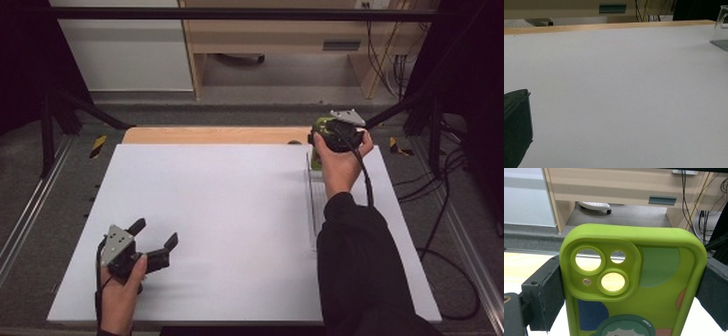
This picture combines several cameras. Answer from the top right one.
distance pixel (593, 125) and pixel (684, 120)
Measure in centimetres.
Somewhere around 10 cm.
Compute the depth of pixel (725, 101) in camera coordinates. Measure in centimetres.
Depth: 28 cm.
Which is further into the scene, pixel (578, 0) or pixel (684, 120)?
The more distant is pixel (578, 0).
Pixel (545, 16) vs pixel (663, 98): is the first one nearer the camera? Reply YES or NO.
NO
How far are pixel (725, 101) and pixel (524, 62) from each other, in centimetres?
approx 27 cm
